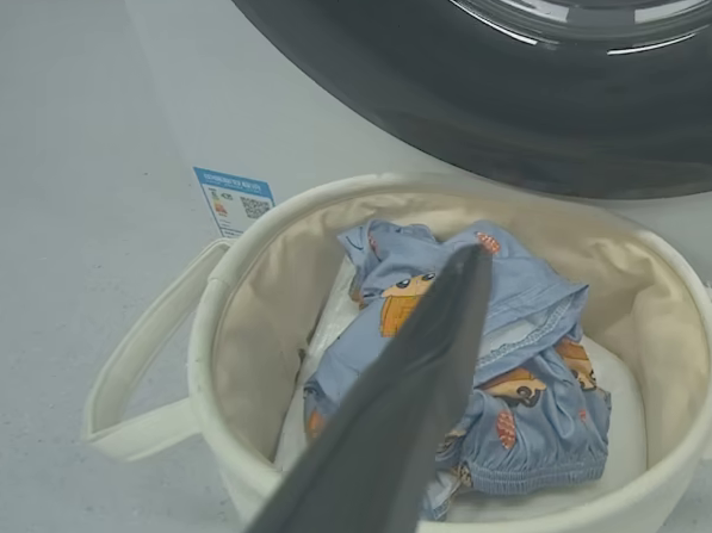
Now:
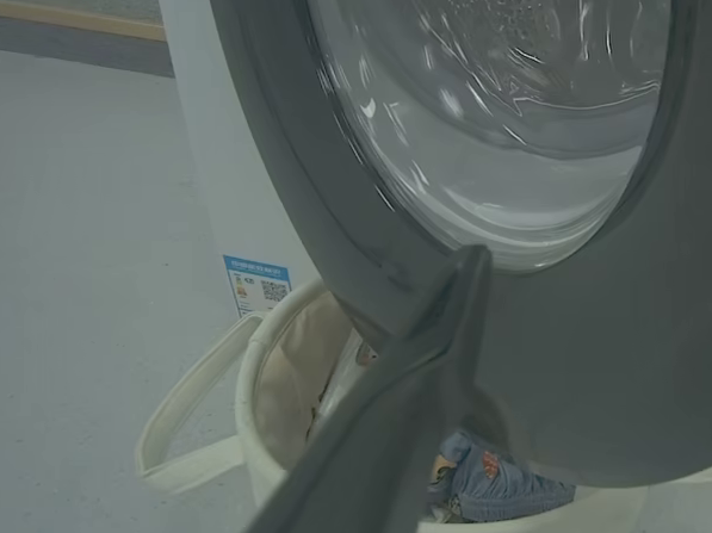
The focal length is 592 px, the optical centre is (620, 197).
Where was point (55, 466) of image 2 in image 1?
[27, 401]
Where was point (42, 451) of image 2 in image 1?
[12, 383]
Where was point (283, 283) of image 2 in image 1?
[265, 200]
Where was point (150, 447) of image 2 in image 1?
[106, 399]
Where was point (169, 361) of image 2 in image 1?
[152, 282]
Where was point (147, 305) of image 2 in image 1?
[127, 219]
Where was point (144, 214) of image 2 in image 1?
[125, 115]
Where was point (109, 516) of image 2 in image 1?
[85, 458]
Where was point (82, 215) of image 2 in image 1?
[57, 116]
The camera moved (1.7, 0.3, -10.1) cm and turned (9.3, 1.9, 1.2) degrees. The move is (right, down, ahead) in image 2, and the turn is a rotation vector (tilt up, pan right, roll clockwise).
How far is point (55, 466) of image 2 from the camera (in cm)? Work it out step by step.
In image 1: (27, 401)
Lens distortion: too large to triangulate
Depth ≈ 51.6 cm
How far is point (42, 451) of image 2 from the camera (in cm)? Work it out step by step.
In image 1: (12, 383)
Lens distortion: too large to triangulate
Depth ≈ 52.4 cm
